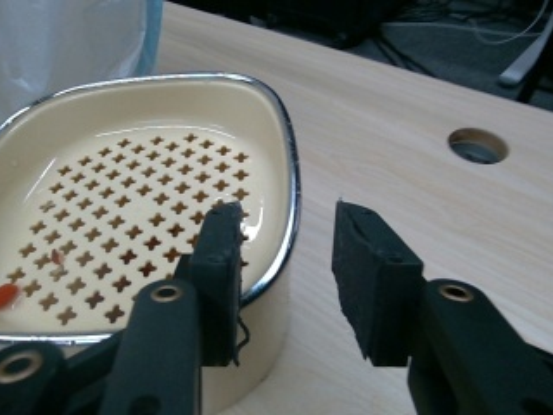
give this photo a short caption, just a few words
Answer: gripper at a cream basket's edge
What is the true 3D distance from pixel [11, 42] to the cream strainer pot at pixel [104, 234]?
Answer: 4.8 inches
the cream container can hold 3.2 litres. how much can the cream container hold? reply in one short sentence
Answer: it can hold 3.2 litres.
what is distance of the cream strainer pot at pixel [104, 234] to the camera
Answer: 6.3 inches
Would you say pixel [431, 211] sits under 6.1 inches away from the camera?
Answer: no
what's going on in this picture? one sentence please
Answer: a black two-fingered gripper is positioned over the rim of a cream container with a perforated tray, on a light wooden table.
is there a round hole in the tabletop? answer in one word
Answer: yes
